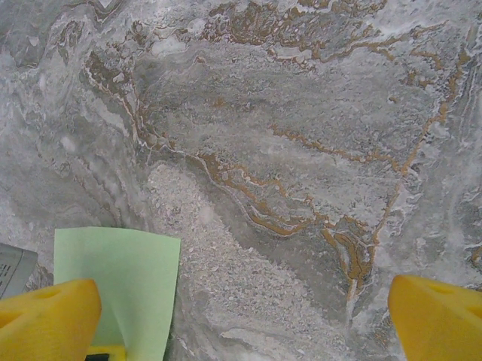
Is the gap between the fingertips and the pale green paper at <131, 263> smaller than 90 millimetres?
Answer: No
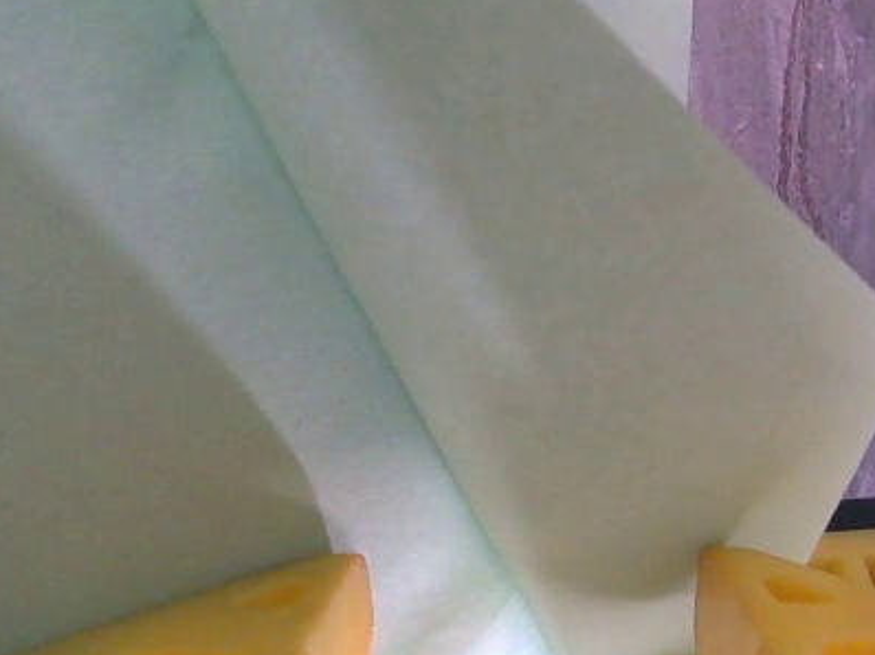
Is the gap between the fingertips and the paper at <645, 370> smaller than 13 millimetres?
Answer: No
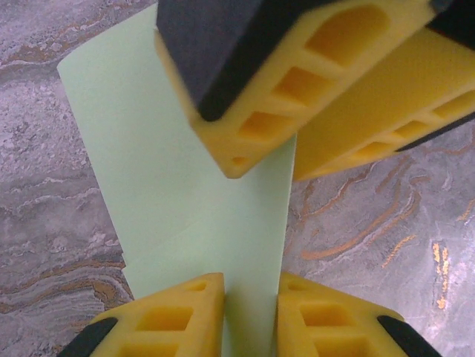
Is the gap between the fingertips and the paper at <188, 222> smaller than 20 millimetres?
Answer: No
